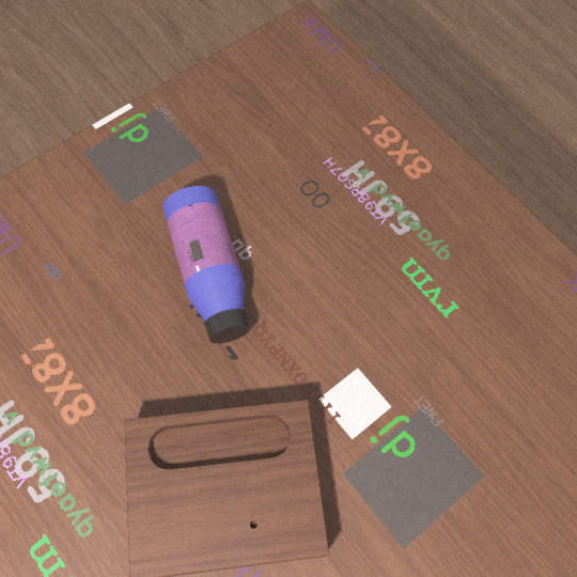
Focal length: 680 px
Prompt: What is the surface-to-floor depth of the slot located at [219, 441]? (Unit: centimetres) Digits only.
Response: 1

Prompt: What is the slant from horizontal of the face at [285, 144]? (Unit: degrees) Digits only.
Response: 0

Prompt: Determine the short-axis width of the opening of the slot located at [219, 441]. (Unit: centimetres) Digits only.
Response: 3

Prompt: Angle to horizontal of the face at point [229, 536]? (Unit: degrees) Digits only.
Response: 0

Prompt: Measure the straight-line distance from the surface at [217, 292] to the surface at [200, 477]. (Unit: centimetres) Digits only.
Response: 13

